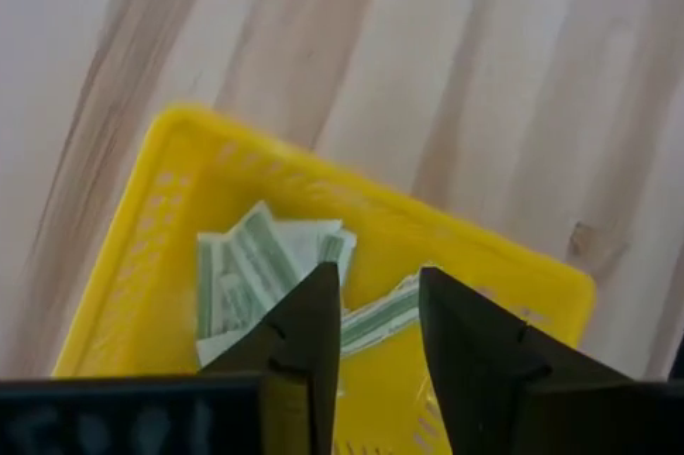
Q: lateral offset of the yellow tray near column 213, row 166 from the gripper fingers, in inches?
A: left: 2.3 in
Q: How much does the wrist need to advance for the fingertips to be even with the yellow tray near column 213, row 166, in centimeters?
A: approximately 6.5 cm
